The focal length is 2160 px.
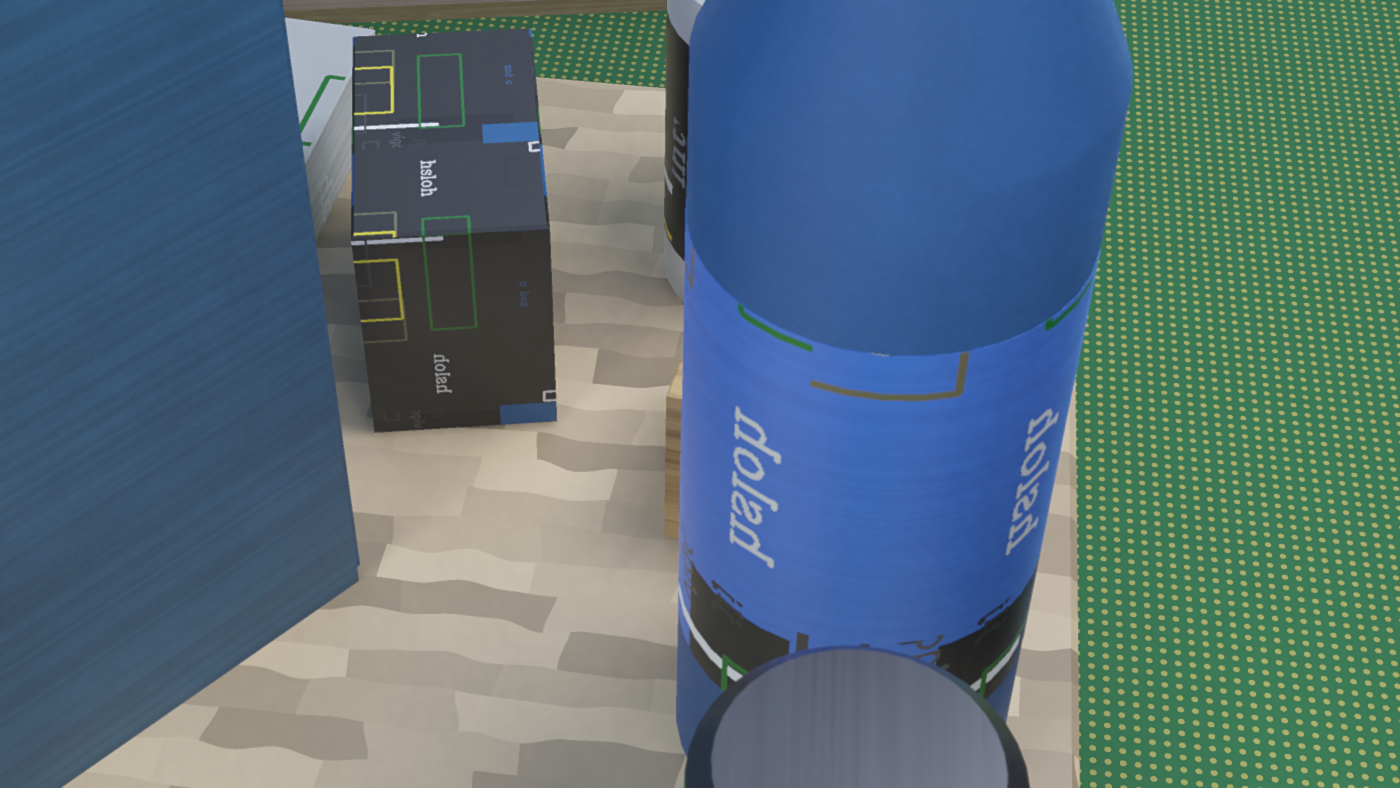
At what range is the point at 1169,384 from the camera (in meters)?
1.51

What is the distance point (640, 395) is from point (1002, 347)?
0.698 ft

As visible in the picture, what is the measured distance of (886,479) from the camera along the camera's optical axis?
1.283 feet

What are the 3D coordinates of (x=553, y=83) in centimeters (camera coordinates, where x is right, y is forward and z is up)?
(-4.5, 67.2, 9.6)

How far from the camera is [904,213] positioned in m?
0.35

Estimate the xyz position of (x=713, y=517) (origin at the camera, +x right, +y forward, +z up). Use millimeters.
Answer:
(3, 423, -24)

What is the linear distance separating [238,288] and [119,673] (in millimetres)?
96

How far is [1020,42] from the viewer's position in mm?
339

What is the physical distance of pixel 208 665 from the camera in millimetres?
500

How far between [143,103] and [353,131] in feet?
0.49

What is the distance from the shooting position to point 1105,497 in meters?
1.43

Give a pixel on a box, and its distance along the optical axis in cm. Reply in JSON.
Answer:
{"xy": [451, 230], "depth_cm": 51.8}

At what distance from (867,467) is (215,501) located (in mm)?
159

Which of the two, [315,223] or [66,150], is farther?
[315,223]

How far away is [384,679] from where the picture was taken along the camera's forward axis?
1.660ft

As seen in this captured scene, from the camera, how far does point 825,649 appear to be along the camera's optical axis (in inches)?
13.63

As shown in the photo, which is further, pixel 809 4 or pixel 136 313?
pixel 136 313
